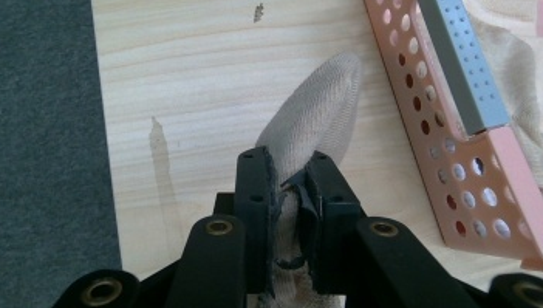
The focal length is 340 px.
In terms of distance to the camera, between point (457, 140) and the beige sock at pixel (317, 113) the larger belongs to point (457, 140).
Between point (79, 62) and point (483, 23), the greater distance from the camera belongs to point (79, 62).
Measured from the camera, the closer of point (265, 101) and point (450, 180) is point (450, 180).
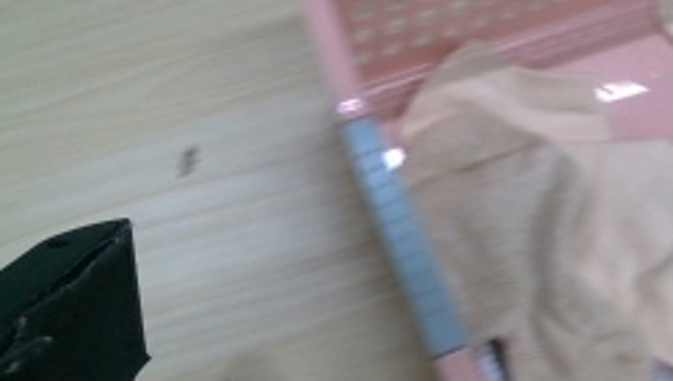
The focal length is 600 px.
Between point (624, 133) and point (657, 360), the greater distance from the camera belongs to point (624, 133).
Measured from the camera, the closer of point (191, 332) and point (274, 53) is point (191, 332).
